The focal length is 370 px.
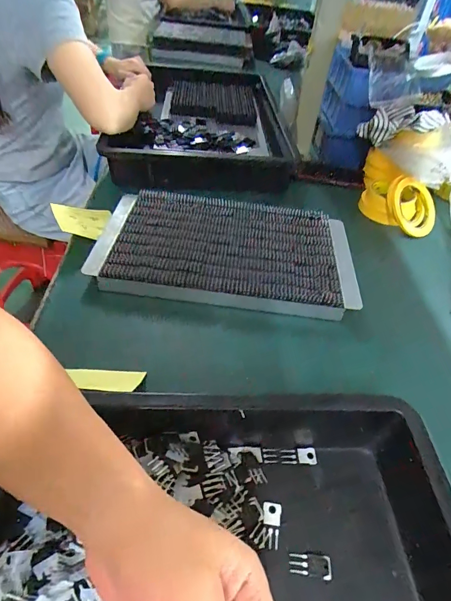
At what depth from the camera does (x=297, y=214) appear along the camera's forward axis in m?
0.637

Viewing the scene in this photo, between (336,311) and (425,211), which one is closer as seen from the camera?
(336,311)

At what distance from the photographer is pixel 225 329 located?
0.508 meters

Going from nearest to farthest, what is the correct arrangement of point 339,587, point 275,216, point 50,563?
point 50,563 → point 339,587 → point 275,216

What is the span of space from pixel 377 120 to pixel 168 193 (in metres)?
0.453

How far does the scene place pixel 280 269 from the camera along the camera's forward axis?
535 mm

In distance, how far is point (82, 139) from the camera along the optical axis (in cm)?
102.4

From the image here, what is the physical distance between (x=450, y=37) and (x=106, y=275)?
87.05 inches

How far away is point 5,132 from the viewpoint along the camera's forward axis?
2.646 feet

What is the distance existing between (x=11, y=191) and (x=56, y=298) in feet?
1.790

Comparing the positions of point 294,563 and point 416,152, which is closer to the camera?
point 294,563

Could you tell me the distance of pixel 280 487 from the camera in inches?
13.37

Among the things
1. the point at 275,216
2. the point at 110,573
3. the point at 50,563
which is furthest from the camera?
the point at 275,216

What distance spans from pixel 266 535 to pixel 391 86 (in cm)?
83.3

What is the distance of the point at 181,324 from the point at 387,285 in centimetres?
31.2

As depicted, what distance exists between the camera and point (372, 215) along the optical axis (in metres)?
0.713

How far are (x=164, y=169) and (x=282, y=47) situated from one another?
1.334 metres

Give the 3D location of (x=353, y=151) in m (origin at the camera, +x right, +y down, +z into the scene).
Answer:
(0.281, -0.328, 0.817)

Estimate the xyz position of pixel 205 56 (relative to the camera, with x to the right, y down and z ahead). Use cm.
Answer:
(-7.7, -93.7, 142.5)

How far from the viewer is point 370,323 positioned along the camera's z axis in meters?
0.500

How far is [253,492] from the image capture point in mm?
329

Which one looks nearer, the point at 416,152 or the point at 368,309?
the point at 368,309

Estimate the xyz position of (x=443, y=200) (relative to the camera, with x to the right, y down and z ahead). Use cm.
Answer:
(45.4, -20.9, 77.2)
